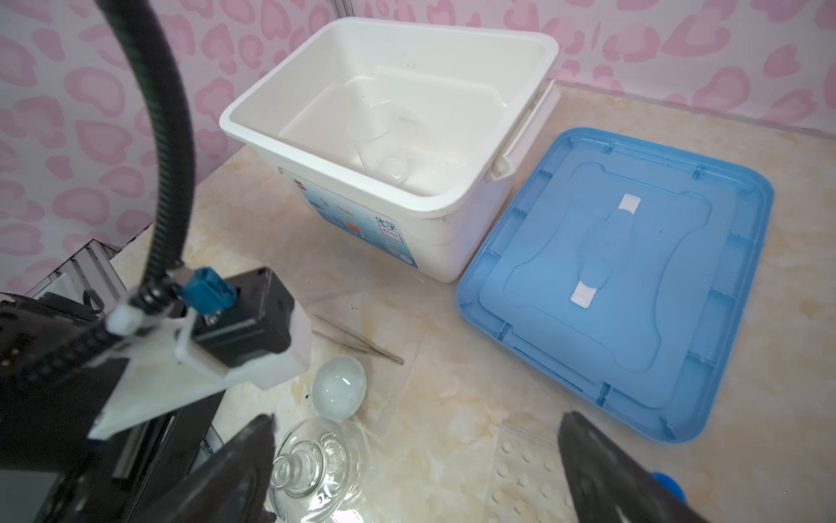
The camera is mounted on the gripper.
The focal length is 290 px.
<question>Tell me how far the end effector's fingertips are from the blue lid. [mm]</question>
<answer>323 mm, roughly.</answer>
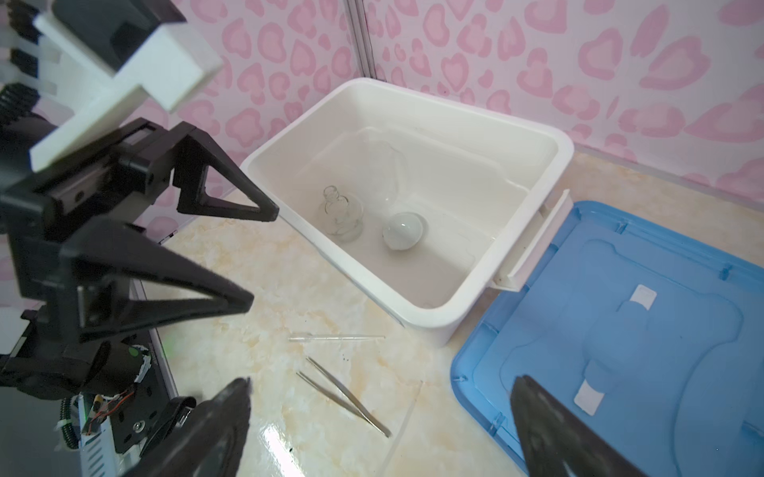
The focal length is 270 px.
<question>Tell me how far the end effector's fingertips are from the blue lid. [mm]</question>
<answer>368 mm, roughly.</answer>
